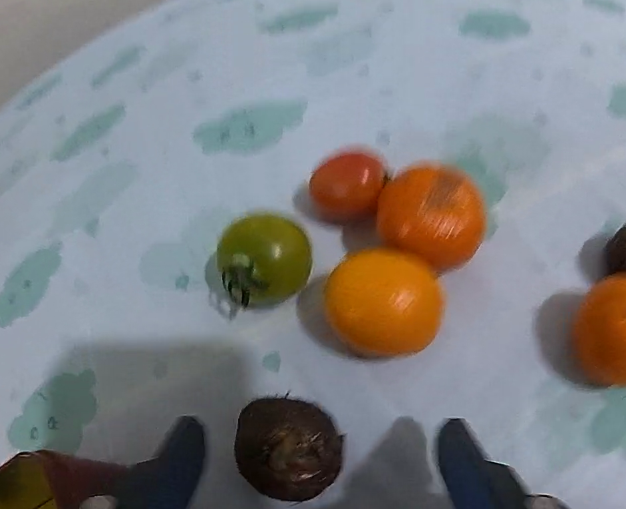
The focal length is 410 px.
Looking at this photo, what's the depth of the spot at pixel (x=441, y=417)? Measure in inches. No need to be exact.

5

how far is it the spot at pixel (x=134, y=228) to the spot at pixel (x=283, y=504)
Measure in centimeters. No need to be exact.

16

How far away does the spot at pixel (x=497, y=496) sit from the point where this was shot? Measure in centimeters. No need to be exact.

7

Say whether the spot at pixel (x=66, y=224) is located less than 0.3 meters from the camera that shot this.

yes

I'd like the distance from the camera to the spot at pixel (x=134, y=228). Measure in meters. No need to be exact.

0.20

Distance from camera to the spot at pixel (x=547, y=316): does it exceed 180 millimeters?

no

